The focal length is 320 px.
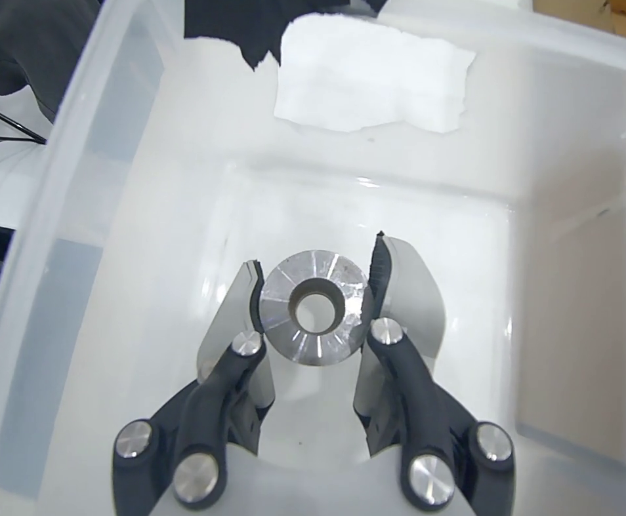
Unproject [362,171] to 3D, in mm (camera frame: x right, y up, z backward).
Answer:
(27, 50, -181)

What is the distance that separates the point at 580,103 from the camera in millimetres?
108

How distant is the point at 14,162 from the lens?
0.445 meters

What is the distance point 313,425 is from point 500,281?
0.130 m

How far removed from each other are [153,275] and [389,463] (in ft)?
0.471

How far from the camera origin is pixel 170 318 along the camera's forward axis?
0.163 m

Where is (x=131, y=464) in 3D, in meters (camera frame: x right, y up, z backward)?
(-0.039, -0.044, -0.065)

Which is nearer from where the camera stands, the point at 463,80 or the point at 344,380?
the point at 463,80

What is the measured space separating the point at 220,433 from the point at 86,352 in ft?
0.369

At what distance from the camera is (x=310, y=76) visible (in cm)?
12.2

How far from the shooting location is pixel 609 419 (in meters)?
0.102

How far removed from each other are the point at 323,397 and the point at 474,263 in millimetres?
112

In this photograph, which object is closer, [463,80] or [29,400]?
[29,400]

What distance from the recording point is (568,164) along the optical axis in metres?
0.138

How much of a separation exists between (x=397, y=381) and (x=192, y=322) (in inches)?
4.83

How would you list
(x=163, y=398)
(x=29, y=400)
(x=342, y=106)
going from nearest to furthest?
(x=29, y=400)
(x=342, y=106)
(x=163, y=398)

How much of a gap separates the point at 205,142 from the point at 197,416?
150 millimetres

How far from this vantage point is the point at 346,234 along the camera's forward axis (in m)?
0.178

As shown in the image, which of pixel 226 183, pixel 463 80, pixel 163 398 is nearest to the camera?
pixel 463 80

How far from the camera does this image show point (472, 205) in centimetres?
18.1

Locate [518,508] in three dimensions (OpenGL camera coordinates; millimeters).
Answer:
(99, -121, -136)

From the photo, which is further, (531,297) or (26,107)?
(26,107)

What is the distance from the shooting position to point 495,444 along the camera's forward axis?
0.066 m
